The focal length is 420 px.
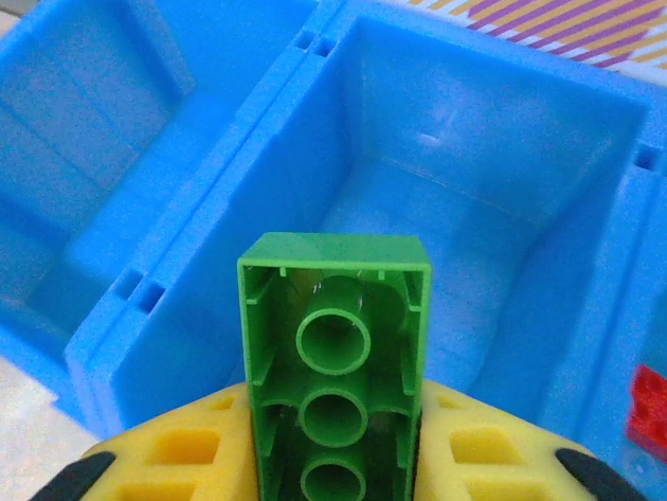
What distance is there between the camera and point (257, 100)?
18.3cm

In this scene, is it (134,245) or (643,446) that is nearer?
(643,446)

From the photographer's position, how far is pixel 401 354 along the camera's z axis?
81mm

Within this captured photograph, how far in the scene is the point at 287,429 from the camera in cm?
8.5

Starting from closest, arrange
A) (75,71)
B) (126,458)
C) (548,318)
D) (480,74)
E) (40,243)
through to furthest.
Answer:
(126,458) → (548,318) → (480,74) → (75,71) → (40,243)

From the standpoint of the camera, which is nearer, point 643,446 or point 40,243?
point 643,446

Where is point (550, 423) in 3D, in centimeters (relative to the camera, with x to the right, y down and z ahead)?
(6.7, 5.4, 12.9)

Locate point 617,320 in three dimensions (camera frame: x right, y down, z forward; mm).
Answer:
(94, 23, 138)

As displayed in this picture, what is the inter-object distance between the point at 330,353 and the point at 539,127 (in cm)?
17.5

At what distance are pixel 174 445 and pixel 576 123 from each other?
20.2 centimetres

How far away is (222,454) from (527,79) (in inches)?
7.50

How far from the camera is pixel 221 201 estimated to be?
165mm

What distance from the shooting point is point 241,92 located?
296 millimetres

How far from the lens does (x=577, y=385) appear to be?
0.433 ft

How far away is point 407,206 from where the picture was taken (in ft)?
0.908

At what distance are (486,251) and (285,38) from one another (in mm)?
175

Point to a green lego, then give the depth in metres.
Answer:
(334, 344), 0.078 metres

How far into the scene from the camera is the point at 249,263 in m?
0.068

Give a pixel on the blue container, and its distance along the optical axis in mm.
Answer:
[204, 270], 167 mm
